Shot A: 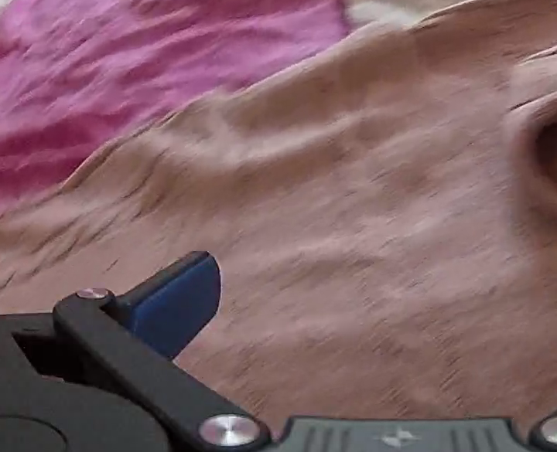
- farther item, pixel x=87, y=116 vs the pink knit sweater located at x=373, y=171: pixel x=87, y=116
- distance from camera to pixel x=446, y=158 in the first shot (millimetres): 274
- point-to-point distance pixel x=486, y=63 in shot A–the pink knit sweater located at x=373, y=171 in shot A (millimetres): 103
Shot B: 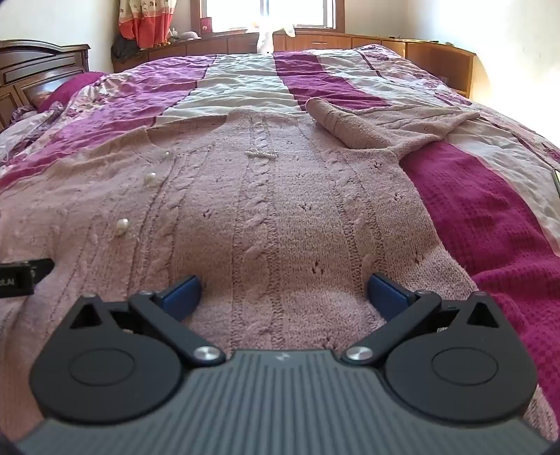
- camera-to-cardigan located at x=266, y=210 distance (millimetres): 174
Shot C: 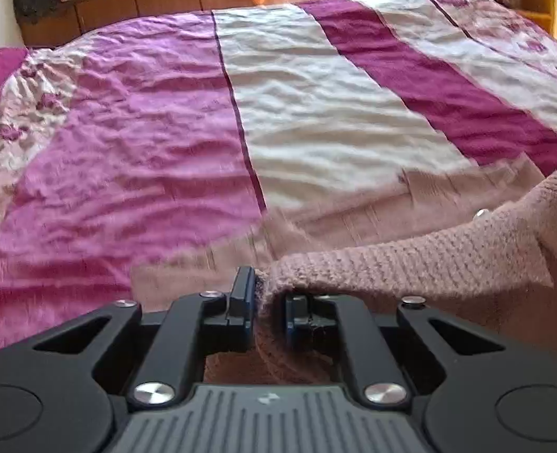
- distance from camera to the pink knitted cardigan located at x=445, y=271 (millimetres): 136
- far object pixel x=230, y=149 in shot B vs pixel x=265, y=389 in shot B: pixel x=230, y=149 in shot B
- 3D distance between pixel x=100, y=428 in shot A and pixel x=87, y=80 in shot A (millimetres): 440
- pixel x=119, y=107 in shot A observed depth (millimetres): 411
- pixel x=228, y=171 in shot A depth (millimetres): 313
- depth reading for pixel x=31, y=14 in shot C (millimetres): 1819
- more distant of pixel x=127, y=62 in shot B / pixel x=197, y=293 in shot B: pixel x=127, y=62 in shot B
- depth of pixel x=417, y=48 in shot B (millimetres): 1671
